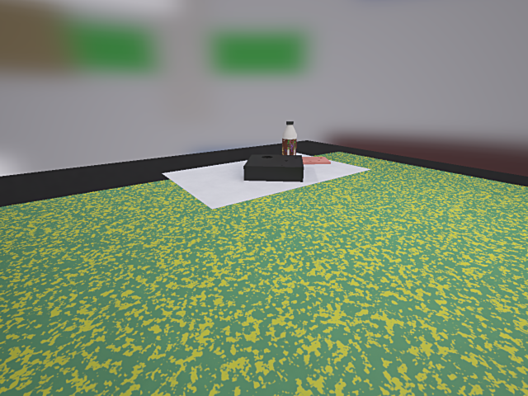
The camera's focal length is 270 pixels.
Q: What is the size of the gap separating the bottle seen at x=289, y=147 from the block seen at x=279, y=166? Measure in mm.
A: 75 mm
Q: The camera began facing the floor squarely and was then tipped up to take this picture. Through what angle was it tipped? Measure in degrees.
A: 70°
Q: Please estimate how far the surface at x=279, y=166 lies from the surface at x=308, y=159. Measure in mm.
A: 331 mm
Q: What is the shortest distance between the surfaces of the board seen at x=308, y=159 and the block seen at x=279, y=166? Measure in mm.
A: 60 mm
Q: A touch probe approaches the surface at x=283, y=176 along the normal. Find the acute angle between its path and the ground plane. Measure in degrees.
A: 0°
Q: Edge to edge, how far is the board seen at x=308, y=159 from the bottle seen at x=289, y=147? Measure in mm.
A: 20 mm
